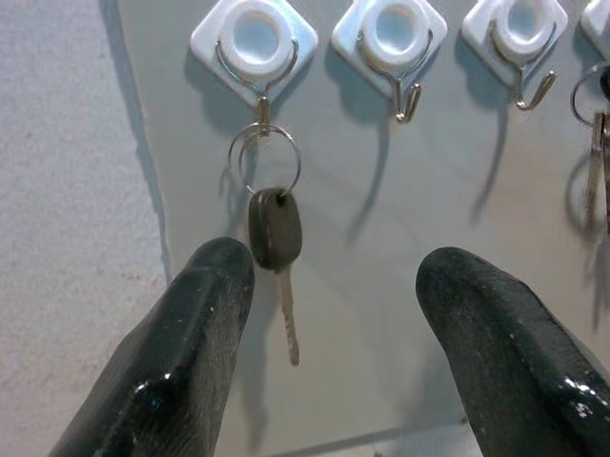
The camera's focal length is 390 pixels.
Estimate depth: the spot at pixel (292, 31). 0.160 m
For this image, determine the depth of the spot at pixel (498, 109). 0.188 m
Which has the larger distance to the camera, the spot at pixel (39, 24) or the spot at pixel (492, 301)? The spot at pixel (39, 24)
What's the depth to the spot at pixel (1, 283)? 0.175 m
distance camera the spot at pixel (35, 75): 0.158 m
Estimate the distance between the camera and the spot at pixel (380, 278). 0.195 m
